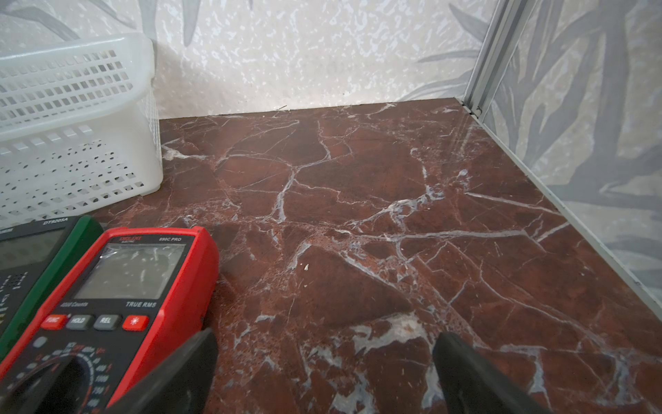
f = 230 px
Query: Is the red multimeter sitting left or right of the fingertips?
Result: Left
Query: Find the distance between the red multimeter and the camera. Answer in centimetres.
Result: 13.6 centimetres
